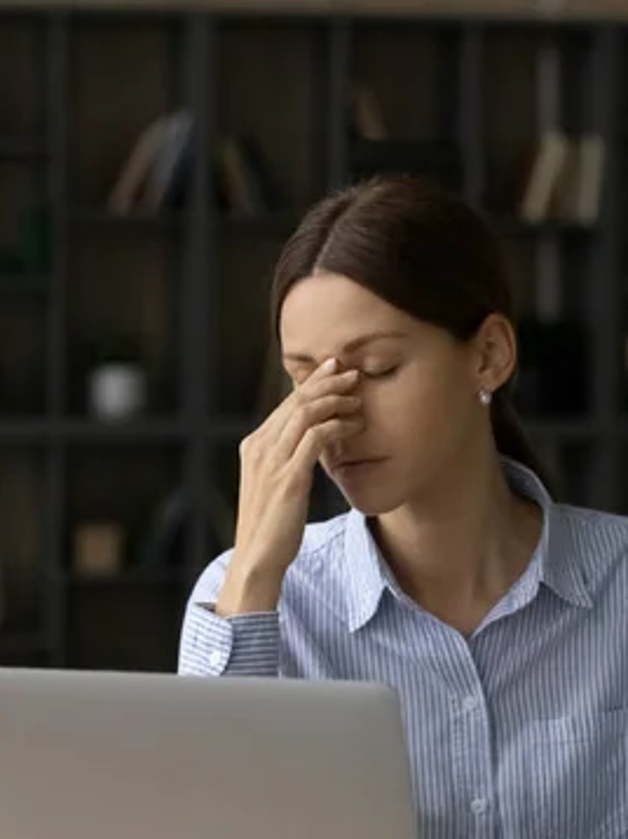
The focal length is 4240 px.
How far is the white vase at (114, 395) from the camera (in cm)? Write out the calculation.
Endpoints: (117, 362), (117, 421)
True size ≈ 15.4 cm
Apparent size = 421 − 362 = 59 px
Depth = focal length × true size / apparent size = 4240 × 15.4 / 59 = 1106.7 cm
